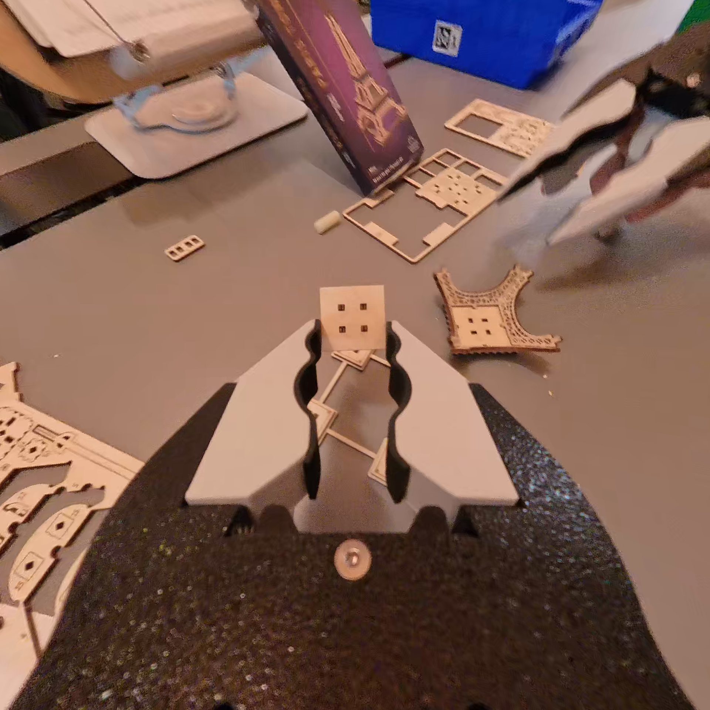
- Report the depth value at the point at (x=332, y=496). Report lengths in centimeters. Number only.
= 17.0
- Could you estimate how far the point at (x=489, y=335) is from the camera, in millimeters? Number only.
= 219
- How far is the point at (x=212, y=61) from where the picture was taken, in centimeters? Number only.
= 24.2
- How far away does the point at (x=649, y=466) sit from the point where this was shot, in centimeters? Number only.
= 18.1
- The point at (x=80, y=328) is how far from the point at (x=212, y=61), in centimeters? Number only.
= 23.6
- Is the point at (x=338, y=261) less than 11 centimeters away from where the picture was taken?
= no
